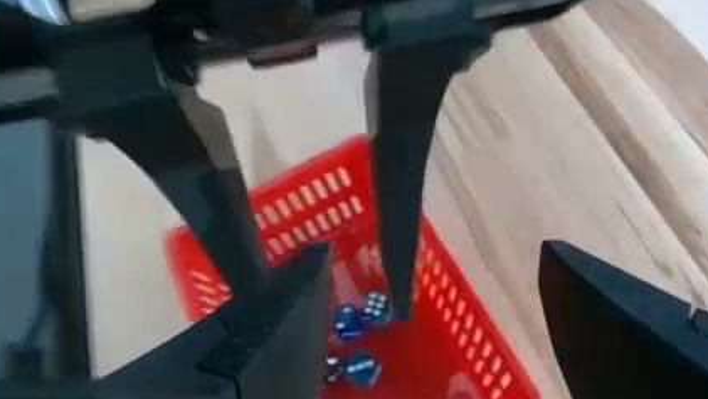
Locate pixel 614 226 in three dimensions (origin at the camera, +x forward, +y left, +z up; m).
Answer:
(0.290, -0.143, -0.015)

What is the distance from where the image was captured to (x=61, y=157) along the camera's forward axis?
15.25 inches

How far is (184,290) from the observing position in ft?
0.836

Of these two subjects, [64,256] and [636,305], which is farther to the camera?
[64,256]

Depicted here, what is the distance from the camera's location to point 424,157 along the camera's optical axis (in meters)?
0.144

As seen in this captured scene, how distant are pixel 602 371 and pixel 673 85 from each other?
1.010 ft

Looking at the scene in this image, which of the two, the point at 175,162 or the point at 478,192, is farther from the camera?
the point at 478,192

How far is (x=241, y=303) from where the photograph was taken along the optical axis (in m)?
0.080

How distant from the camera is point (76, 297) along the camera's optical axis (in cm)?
33.3

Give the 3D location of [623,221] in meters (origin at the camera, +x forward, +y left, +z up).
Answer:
(0.290, -0.147, -0.012)

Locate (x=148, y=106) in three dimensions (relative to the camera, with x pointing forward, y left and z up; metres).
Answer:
(0.125, 0.046, 0.021)

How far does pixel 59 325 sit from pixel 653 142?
357mm

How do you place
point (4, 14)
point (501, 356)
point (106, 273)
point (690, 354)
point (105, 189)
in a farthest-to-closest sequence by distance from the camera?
point (105, 189) > point (106, 273) > point (501, 356) > point (4, 14) > point (690, 354)

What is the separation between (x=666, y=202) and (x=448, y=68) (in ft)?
0.724

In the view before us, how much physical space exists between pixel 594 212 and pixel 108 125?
255 mm

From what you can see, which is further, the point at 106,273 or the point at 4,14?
the point at 106,273

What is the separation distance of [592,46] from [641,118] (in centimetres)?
6.4

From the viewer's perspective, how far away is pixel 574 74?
0.340m

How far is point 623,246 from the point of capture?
0.284 meters

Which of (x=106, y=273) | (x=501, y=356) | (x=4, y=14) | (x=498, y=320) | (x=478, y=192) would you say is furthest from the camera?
(x=106, y=273)

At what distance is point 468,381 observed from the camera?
265 millimetres

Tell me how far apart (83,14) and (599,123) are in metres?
0.412

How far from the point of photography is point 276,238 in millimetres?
302
